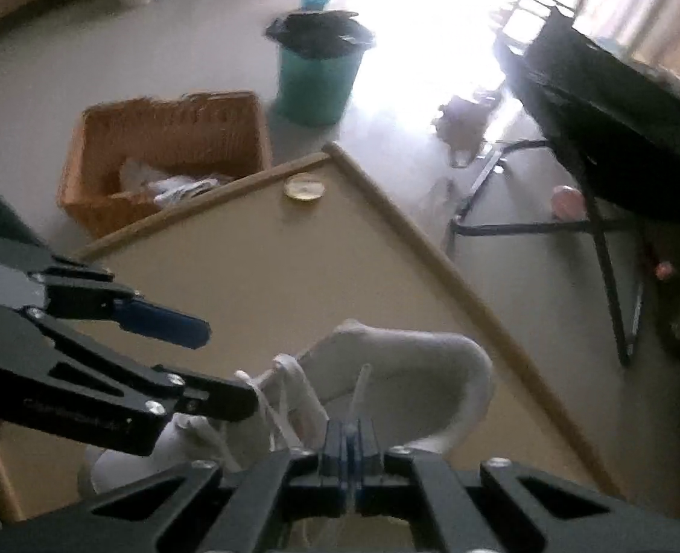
Checking the green bin located at (319, 76) against the spot at pixel (468, 529), the one with less depth is the spot at pixel (468, 529).
The camera sees the shoe located at (416, 366) at a depth of 23.3 centimetres.
The camera sees the wicker basket located at (162, 155) at a depth of 92.5 centimetres.
The estimated depth of the spot at pixel (482, 154) from the camera is 124.1 centimetres.
The distance separating the spot at pixel (482, 154) and the shoe located at (416, 366) is roughly 115.1 centimetres.
Between the spot at pixel (463, 127) and the spot at pixel (241, 329), the one more in the foreground is the spot at pixel (241, 329).
